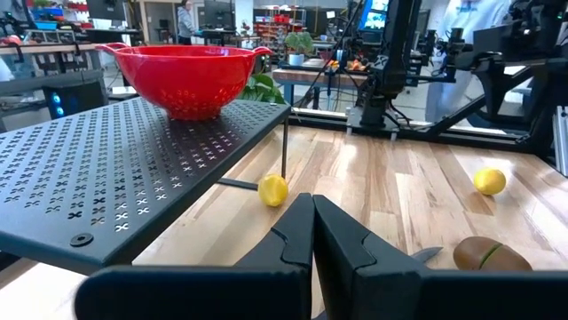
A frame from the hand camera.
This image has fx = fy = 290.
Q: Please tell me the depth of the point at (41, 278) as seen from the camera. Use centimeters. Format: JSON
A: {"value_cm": 27.9}
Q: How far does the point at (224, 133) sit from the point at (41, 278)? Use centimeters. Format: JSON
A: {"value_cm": 22.9}
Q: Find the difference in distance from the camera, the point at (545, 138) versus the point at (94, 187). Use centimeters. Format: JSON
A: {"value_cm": 43.2}
